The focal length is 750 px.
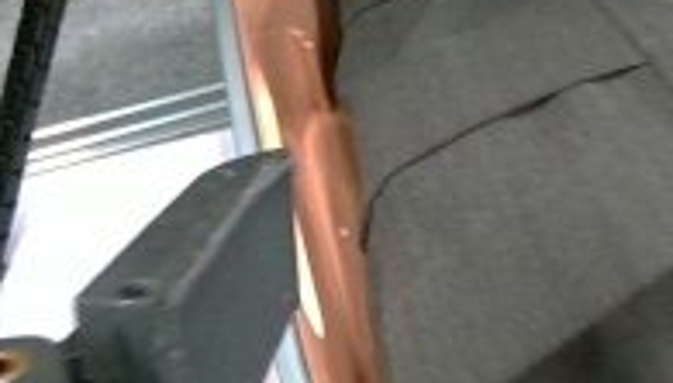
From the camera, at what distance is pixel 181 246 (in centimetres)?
7.7

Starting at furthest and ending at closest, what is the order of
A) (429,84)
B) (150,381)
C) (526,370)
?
(429,84)
(526,370)
(150,381)

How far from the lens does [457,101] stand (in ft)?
0.60

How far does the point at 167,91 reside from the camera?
1216 mm

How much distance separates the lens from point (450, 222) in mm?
170

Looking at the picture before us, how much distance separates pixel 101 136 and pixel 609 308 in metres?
1.10

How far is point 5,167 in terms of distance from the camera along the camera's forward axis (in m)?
0.26

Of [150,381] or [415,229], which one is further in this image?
[415,229]

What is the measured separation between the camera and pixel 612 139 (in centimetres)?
16.6

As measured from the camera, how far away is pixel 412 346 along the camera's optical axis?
6.28 inches

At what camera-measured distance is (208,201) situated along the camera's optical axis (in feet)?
0.28

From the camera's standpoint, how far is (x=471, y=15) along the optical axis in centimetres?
19.6

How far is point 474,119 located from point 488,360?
58mm

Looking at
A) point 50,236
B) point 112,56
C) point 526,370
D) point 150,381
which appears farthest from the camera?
point 112,56

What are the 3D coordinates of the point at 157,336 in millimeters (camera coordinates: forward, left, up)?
(68, 14, -12)

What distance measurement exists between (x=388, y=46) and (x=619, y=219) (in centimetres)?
7.9

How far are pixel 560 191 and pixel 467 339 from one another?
39 millimetres

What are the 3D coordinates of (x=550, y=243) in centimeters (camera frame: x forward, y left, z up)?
(15.8, -4.6, -1.1)

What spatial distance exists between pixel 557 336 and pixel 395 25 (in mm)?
96

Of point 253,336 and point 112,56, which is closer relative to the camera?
point 253,336

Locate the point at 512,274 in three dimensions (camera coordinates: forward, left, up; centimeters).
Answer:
(15.8, -3.8, -1.8)

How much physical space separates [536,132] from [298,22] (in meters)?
0.11

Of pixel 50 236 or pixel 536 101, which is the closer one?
pixel 536 101
